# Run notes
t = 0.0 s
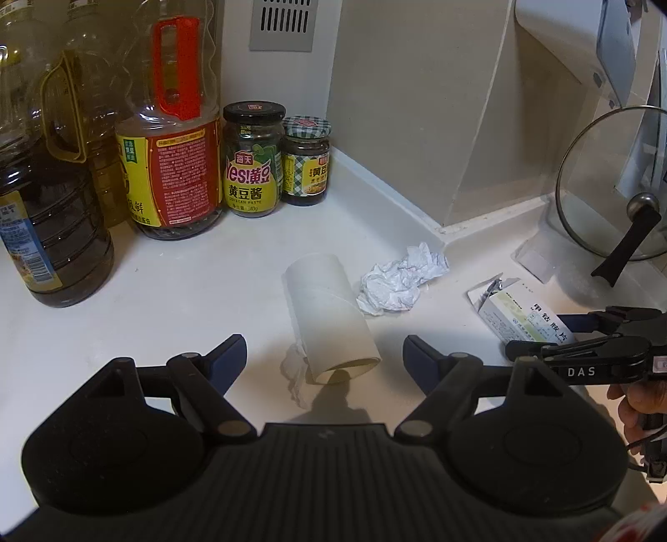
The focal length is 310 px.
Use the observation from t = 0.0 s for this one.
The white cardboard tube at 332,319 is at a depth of 8.6 inches.
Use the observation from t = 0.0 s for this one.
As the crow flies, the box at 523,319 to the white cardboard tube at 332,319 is 7.2 inches.
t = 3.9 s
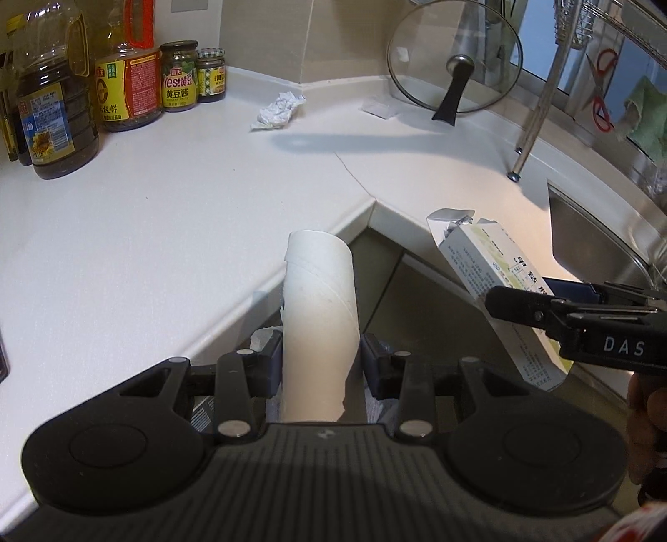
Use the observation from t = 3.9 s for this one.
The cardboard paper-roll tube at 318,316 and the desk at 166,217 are 8.0 inches apart.
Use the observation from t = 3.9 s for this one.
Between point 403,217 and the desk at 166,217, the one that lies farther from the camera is point 403,217.
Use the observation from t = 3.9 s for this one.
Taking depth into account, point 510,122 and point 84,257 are 34.9 inches apart.
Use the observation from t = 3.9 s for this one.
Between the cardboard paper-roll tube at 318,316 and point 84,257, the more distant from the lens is point 84,257.
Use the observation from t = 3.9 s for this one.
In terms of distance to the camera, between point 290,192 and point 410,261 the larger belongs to point 410,261.
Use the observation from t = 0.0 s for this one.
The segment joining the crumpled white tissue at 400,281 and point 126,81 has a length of 11.9 inches.
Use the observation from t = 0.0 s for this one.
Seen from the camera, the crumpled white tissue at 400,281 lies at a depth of 10.0 inches.
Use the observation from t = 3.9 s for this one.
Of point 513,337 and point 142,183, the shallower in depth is point 513,337.
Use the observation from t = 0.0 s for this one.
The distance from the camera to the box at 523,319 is 9.7 inches.
